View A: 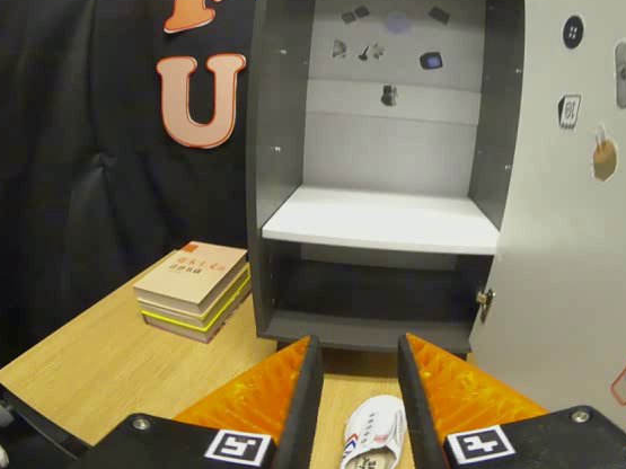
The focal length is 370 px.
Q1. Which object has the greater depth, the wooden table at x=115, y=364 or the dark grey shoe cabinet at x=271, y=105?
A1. The wooden table

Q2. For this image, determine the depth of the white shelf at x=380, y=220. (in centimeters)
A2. Roughly 55.7 cm

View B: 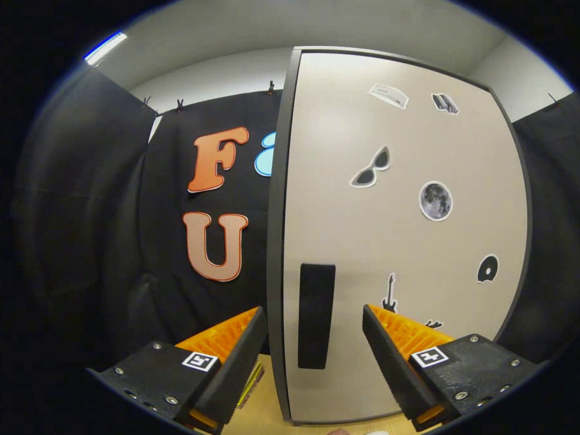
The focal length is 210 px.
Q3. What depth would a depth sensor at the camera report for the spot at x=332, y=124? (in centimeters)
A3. Roughly 20.6 cm

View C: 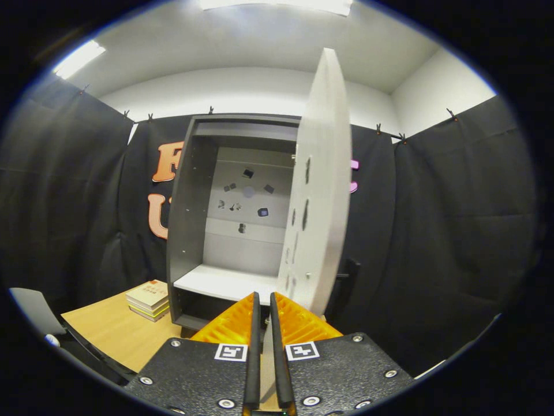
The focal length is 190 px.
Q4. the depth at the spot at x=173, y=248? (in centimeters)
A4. Roughly 52.1 cm

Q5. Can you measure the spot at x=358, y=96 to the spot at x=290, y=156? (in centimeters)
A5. Roughly 138.3 cm

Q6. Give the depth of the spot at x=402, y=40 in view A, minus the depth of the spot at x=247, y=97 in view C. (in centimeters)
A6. -68.9 cm

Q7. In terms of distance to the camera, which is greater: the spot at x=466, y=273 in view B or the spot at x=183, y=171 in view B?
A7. The spot at x=183, y=171 in view B

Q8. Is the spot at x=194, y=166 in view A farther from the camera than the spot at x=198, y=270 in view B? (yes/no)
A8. Yes

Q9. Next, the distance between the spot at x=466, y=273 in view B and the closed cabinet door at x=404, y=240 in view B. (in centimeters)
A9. Roughly 10.1 cm

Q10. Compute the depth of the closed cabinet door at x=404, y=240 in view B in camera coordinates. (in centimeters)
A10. Roughly 18.5 cm

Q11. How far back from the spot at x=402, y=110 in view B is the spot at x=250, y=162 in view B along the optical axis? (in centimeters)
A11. Roughly 57.7 cm

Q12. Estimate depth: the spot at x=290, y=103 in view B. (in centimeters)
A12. Roughly 21.9 cm

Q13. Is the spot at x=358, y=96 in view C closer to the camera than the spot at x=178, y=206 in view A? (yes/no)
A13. No

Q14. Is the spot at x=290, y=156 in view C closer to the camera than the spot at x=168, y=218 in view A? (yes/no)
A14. Yes

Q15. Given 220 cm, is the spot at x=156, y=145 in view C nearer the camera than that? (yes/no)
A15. Yes

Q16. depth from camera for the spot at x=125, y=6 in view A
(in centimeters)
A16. Roughly 86.7 cm

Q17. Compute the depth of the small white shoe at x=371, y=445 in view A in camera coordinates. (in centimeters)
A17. Roughly 40.0 cm

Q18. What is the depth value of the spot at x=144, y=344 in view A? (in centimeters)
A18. Roughly 67.8 cm

